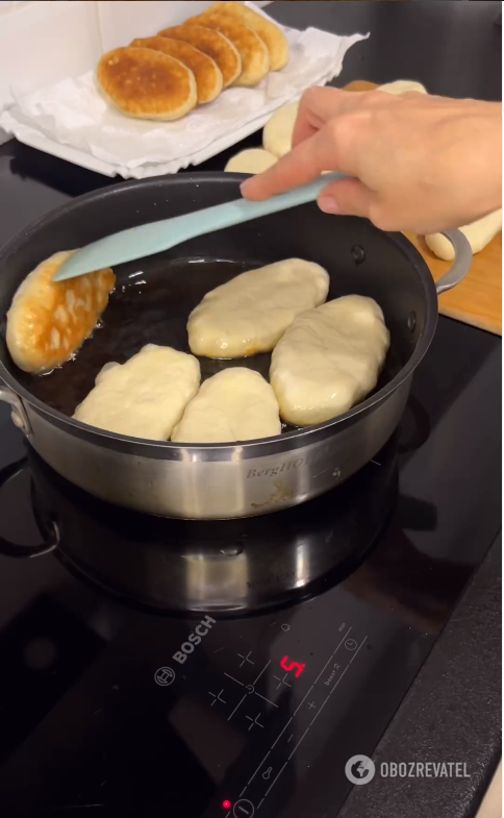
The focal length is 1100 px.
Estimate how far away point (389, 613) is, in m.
0.63
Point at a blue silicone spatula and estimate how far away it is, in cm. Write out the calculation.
Position in the image: (181, 229)
Edges: (54, 275), (342, 177)
Span in pixels = √((342 - 54)² + (275 - 177)²) = 304 px
Actual span ≈ 19.6 cm
Distance = focal length · actual span / span in pixels = 1100 · 19.6 / 304 = 70.9 cm
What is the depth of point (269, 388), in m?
0.73
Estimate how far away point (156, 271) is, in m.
0.86
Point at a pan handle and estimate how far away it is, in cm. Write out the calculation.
Position in the image: (458, 262)
Edges: (445, 292), (462, 233)
Span in pixels = √((462 - 445)² + (292 - 233)²) = 61 px
Actual span ≈ 4.0 cm
Distance = focal length · actual span / span in pixels = 1100 · 4.0 / 61 = 72.1 cm
